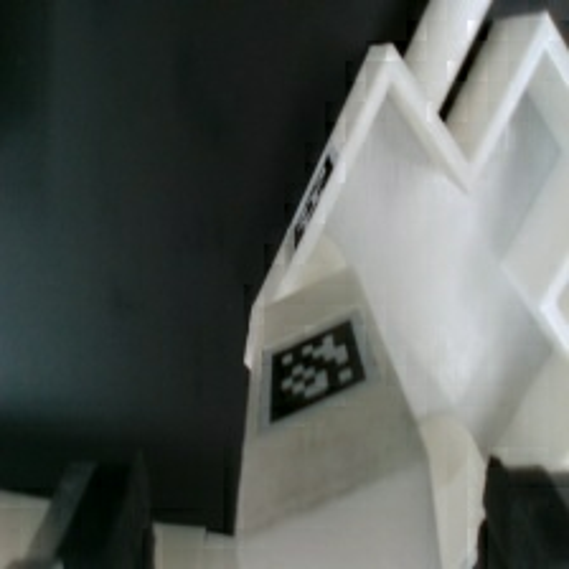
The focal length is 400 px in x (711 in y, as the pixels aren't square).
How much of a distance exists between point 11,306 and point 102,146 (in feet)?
0.174

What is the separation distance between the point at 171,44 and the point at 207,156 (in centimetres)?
2.4

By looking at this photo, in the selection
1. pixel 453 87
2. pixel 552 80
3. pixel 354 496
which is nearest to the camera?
pixel 354 496

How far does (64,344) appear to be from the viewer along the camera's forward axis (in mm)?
159

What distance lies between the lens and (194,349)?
15.9 centimetres

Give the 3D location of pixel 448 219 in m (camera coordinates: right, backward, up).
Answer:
(0.059, -0.149, 0.013)

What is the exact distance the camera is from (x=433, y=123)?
0.117 metres

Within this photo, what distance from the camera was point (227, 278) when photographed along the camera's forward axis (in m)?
0.154

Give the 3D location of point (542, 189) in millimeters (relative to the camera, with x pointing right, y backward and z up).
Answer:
(93, -147, 19)

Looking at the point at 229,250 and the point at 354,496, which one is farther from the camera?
the point at 229,250

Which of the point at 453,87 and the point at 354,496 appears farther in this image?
the point at 453,87

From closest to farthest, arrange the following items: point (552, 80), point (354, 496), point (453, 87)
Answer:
point (354, 496) < point (552, 80) < point (453, 87)

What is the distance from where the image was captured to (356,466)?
0.209ft

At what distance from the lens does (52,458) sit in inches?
6.57

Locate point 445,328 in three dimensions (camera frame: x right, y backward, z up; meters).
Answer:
(0.061, -0.156, -0.011)

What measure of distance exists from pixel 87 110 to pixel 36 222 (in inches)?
1.26

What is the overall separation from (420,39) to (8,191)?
0.487 ft

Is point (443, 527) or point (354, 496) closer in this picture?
point (354, 496)

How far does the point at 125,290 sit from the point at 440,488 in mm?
123

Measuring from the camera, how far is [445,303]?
155 mm

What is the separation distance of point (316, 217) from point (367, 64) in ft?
0.116

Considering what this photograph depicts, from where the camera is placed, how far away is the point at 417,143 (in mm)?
144

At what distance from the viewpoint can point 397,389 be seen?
7.3 cm
